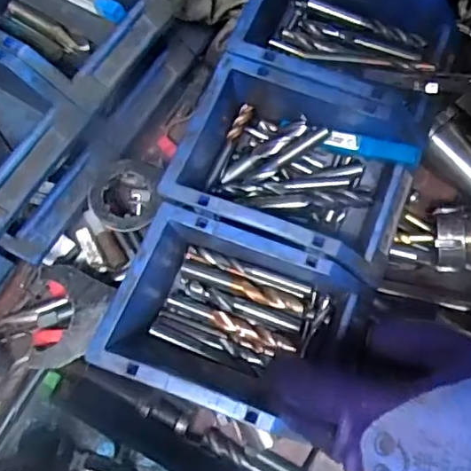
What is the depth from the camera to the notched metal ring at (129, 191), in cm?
44.2
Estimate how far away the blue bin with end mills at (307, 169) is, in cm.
38.6
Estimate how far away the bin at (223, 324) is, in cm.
36.6
